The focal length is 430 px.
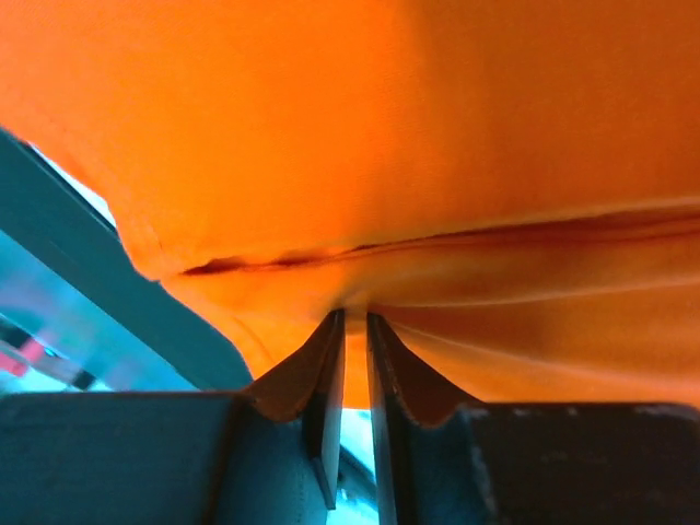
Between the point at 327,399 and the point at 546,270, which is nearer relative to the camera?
the point at 327,399

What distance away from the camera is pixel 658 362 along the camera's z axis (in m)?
0.12

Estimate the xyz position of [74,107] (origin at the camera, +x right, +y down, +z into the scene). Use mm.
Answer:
(-84, -48, 125)

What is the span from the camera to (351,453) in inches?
12.37

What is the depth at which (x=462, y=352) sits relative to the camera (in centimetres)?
14.1

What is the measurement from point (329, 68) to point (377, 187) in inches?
1.23

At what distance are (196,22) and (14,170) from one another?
144 millimetres

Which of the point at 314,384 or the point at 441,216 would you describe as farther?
the point at 441,216

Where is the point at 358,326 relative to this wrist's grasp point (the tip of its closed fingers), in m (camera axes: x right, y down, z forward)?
(0.001, 0.002, 0.001)

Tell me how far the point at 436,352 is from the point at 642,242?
6.9cm

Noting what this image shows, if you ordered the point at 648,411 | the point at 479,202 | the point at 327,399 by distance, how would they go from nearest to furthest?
the point at 648,411, the point at 327,399, the point at 479,202

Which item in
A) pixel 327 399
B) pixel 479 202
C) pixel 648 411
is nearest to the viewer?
pixel 648 411

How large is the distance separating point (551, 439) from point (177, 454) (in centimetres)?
2.8

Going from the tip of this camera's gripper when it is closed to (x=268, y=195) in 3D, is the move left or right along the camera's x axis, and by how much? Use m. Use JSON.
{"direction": "left", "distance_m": 0.025}

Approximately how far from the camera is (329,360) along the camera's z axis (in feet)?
0.33

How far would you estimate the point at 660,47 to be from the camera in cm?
7.6

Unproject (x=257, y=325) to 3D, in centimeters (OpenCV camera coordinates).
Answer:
(-4.0, 2.2, 16.9)

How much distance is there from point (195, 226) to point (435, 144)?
86 millimetres

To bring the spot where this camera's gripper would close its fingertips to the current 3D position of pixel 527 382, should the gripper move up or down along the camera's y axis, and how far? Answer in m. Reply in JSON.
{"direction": "down", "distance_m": 0.020}

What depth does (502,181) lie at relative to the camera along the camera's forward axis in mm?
101

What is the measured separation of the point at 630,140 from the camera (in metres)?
0.09

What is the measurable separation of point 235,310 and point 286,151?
69 millimetres

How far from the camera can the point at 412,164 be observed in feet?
0.34

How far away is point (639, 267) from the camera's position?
0.342 ft

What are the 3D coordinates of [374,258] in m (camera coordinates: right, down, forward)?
(0.005, -0.003, 0.126)

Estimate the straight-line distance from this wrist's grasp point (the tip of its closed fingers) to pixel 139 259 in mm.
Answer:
86

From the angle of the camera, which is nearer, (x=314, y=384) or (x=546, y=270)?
(x=314, y=384)
